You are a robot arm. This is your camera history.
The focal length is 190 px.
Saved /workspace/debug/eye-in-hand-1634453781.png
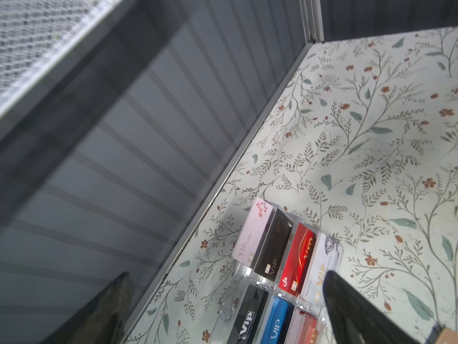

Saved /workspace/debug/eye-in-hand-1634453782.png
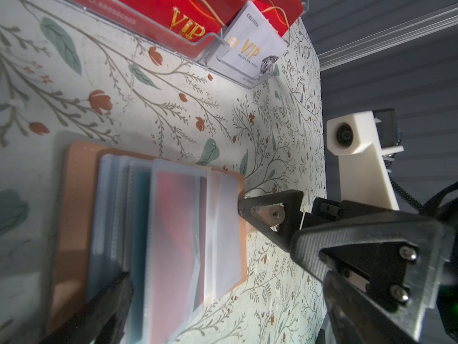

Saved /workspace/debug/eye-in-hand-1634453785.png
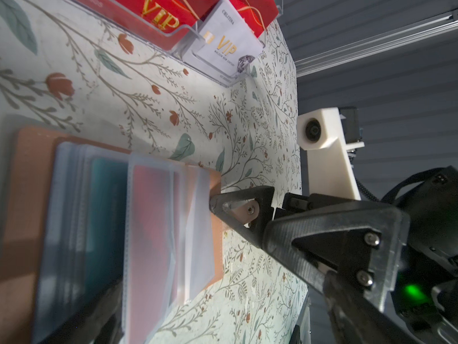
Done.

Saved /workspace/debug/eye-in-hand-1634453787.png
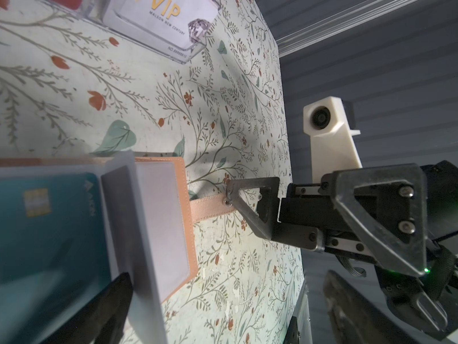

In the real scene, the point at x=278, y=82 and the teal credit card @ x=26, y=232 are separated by 62.9 cm, point to point.
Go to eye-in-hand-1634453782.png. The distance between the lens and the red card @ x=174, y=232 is 11.5 cm.
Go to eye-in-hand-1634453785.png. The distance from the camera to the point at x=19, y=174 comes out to 7.8 cm.
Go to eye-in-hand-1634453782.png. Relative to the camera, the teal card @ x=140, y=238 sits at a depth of 10.1 cm.
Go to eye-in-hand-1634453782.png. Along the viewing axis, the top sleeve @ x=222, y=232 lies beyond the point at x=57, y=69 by 7.7 cm.
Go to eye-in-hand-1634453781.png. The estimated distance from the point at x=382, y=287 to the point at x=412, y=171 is 17.3 cm.
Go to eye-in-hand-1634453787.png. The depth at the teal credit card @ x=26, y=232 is 8.0 cm.
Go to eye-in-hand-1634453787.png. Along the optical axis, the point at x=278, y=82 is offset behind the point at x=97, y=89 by 46.4 cm.
